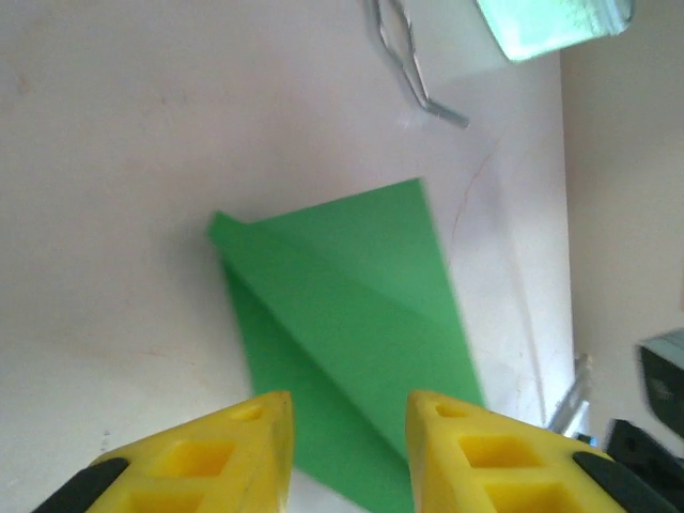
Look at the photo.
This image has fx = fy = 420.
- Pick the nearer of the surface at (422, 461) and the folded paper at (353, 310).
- the surface at (422, 461)
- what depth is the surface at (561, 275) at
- 52.5 cm
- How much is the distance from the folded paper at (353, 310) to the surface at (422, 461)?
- 9.0 cm
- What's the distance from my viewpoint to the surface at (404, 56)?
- 26.8 cm
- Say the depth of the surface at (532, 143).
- 44.2 cm
